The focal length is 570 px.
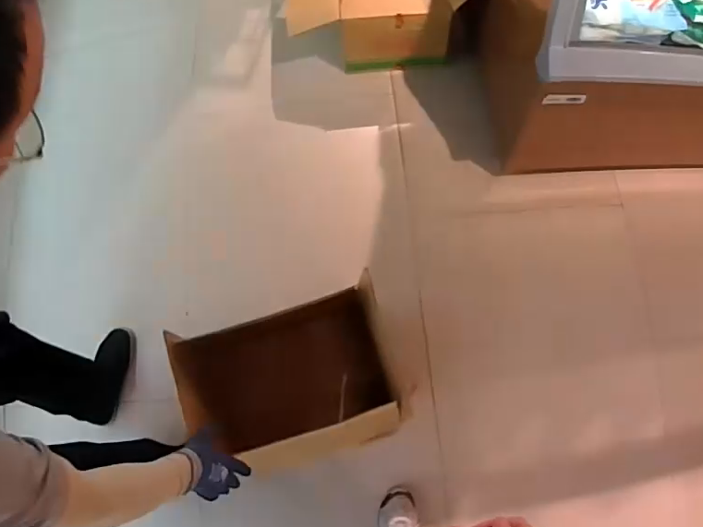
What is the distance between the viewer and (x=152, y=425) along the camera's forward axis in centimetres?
131.0

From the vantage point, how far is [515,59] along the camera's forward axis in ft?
4.272

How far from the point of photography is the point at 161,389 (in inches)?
51.91

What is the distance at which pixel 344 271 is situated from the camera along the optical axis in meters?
1.385

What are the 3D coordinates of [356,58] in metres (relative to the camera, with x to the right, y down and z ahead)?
(0.008, -0.569, 1.507)

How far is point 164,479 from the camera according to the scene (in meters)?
0.702

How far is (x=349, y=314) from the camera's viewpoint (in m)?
1.271

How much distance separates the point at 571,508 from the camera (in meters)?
1.200

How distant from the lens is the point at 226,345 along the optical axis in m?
1.139

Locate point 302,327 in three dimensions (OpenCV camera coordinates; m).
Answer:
(-0.108, 0.140, 1.238)

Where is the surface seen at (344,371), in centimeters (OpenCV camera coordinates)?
(-1.8, 25.5, 132.3)

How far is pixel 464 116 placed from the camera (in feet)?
4.998
